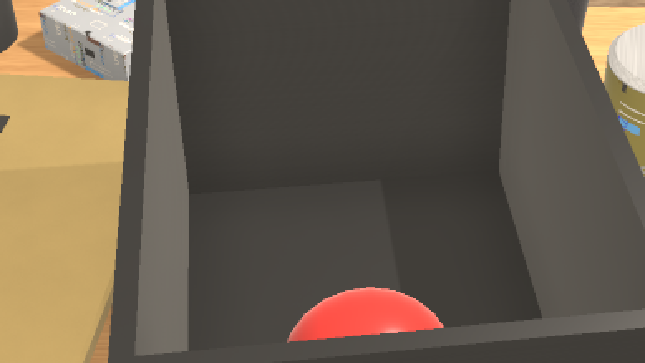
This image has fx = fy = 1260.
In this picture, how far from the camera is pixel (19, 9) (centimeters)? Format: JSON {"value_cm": 91.6}
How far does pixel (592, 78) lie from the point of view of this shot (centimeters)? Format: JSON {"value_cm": 53.4}
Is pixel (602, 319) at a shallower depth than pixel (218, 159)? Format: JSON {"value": true}
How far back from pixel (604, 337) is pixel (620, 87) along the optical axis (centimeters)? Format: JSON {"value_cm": 22.5}
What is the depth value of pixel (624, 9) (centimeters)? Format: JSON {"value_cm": 89.5}
